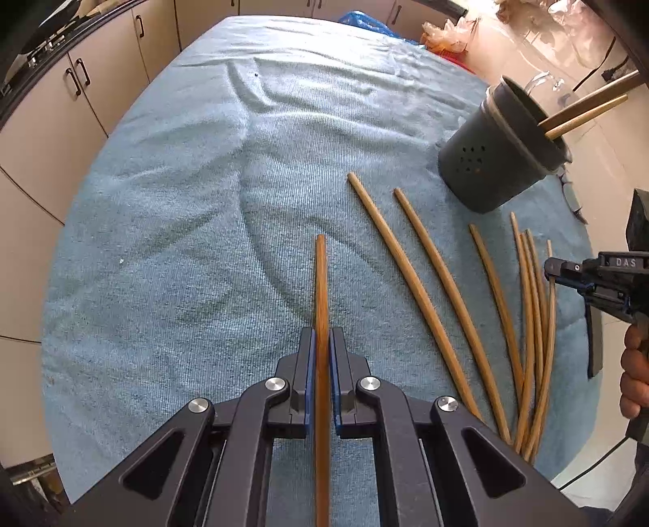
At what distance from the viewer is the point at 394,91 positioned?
0.709 ft

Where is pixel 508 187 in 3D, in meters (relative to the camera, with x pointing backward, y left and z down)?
(-0.143, -0.141, -0.063)

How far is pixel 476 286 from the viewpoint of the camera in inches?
6.31

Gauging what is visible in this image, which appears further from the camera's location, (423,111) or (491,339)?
(423,111)

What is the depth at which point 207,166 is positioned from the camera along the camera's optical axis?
0.145 meters

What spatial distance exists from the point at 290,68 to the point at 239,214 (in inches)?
7.37

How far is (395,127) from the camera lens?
19.3 centimetres

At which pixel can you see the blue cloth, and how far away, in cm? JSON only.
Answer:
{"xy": [162, 243], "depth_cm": 12.5}

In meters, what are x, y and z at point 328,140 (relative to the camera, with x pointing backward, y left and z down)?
(-0.171, -0.004, -0.099)

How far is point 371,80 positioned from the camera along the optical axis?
0.703 ft

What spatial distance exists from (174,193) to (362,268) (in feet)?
0.424

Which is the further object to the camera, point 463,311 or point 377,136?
point 377,136

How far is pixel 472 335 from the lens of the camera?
0.467 feet

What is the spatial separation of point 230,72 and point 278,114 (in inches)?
3.77

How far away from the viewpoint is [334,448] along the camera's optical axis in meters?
0.112

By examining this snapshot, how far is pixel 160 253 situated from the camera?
124 millimetres

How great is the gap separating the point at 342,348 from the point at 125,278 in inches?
5.07

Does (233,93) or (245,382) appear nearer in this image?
(245,382)

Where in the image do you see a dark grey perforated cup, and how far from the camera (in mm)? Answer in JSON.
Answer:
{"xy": [499, 161], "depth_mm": 130}
